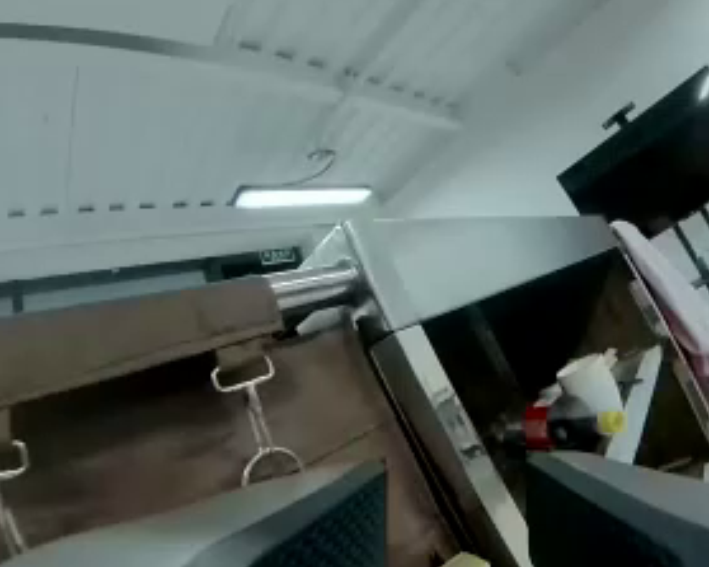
1. How far away from the viewer does the surface at column 303, row 245 sit?
4.27 m
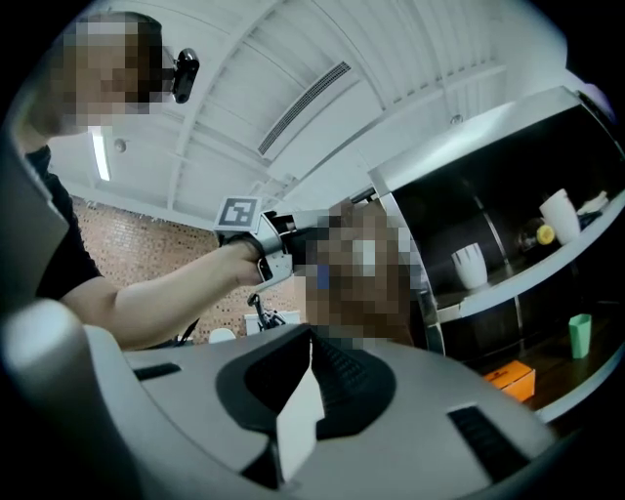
2. How far away from the viewer does the surface at column 190, row 141 sit?
1.40 m
